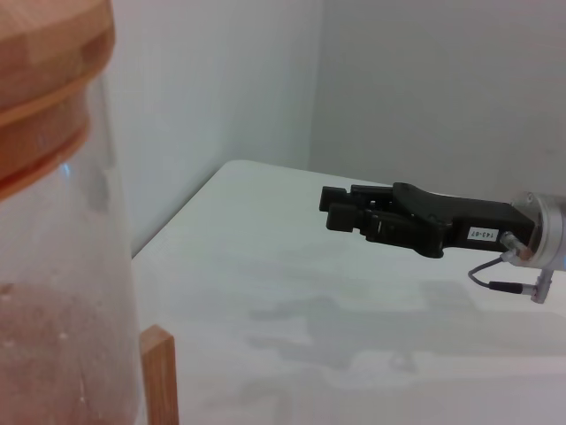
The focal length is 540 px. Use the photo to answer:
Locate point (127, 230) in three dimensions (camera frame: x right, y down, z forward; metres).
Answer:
(-0.148, 0.015, 0.535)

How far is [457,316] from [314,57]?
68.7 centimetres

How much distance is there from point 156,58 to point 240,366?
0.298m

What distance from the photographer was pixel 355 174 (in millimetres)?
1152

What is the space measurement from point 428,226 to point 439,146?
721mm

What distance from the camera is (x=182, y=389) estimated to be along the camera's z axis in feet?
1.316

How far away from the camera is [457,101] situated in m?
1.020

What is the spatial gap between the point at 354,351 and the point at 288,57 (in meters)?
0.595

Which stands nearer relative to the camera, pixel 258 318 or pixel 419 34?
pixel 258 318

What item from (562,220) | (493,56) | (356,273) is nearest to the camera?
(562,220)

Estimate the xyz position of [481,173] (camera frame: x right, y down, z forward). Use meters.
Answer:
(0.404, -0.081, 1.074)

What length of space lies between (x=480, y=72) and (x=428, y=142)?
0.161 metres

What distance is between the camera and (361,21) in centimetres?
100.0

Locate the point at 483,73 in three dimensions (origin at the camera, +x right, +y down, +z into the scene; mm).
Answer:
(372, -257, 983)

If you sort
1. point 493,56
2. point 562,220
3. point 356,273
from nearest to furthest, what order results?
point 562,220 → point 356,273 → point 493,56

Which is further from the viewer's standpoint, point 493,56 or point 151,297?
point 493,56

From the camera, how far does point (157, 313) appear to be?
467 mm

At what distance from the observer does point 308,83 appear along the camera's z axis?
1048 mm

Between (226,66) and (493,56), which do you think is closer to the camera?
(226,66)

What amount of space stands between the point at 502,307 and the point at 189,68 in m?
0.400

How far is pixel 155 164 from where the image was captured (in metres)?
0.564

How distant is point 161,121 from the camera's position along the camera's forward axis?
1.822 ft

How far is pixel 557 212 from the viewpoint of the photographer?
0.393 meters
